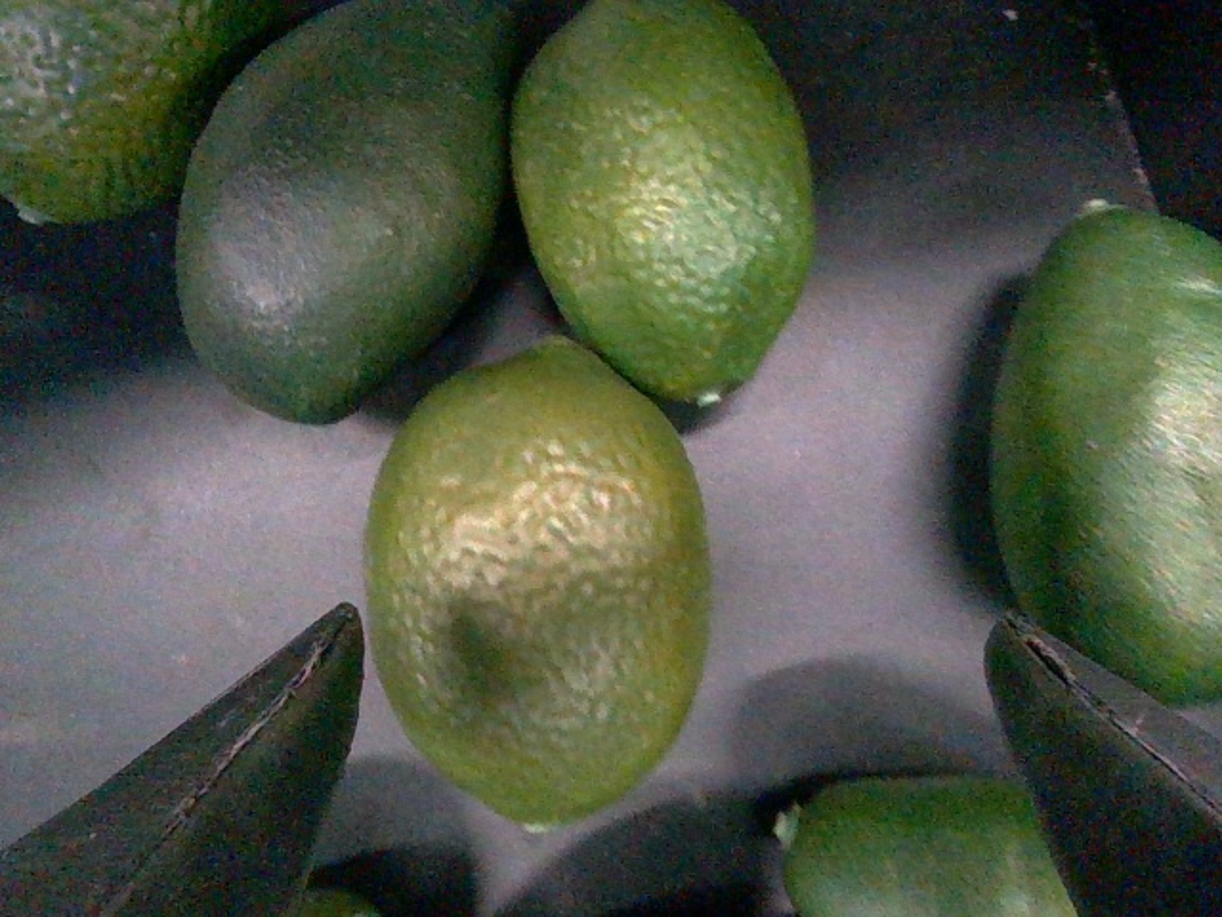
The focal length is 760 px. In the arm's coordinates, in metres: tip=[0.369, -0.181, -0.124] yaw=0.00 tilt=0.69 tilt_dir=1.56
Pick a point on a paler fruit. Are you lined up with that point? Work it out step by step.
Paler fruit: pixel (535, 574)
Going straight down, the gripper lands at: (655, 628)
Error right in the image ≈ -0.020 m
Error up in the image ≈ 0.009 m
Image right, in the arm's axes = (cos(yaw), sin(yaw)) = (cos(0.00), sin(0.00)) = (1.000, 0.000)
Image up, in the arm's axes = (-sin(yaw), cos(yaw)) = (0.000, 1.000)
Move = error right × image right + error up × image up = -0.020 × (1.000, 0.000) + 0.009 × (0.000, 1.000) = (-0.020, 0.009) m
New position = tip + move = (0.369, -0.181) + (-0.020, 0.009) = (0.349, -0.172) m
Length of the move = √((-0.020)² + 0.009²) = 0.022 m
Lined up (within 0.02 m)? 0.022 ≥ 0.02, so no
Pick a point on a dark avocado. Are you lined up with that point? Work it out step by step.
Dark avocado: pixel (335, 211)
Going straight down, the gripper lands at: (655, 628)
Error right in the image ≈ -0.057 m
Error up in the image ≈ 0.071 m
Image right, in the arm's axes = (cos(yaw), sin(yaw)) = (cos(0.00), sin(0.00)) = (1.000, 0.000)
Image up, in the arm's axes = (-sin(yaw), cos(yaw)) = (0.000, 1.000)
Move = error right × image right + error up × image up = -0.057 × (1.000, 0.000) + 0.071 × (0.000, 1.000) = (-0.057, 0.071) m
New position = tip + move = (0.369, -0.181) + (-0.057, 0.071) = (0.312, -0.110) m
Length of the move = √((-0.057)² + 0.071²) = 0.091 m
Lined up (within 0.02 m)? 0.091 ≥ 0.02, so no
